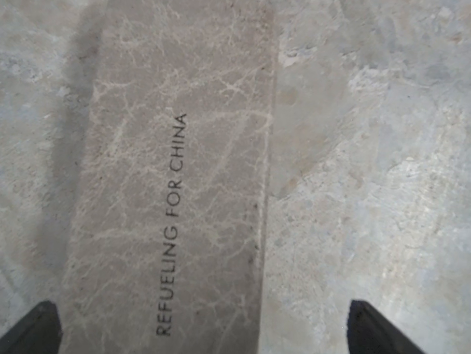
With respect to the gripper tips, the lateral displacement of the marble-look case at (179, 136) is 9 millimeters left.
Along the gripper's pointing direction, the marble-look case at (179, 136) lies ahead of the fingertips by 40 millimeters.
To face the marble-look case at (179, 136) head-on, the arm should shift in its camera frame up.
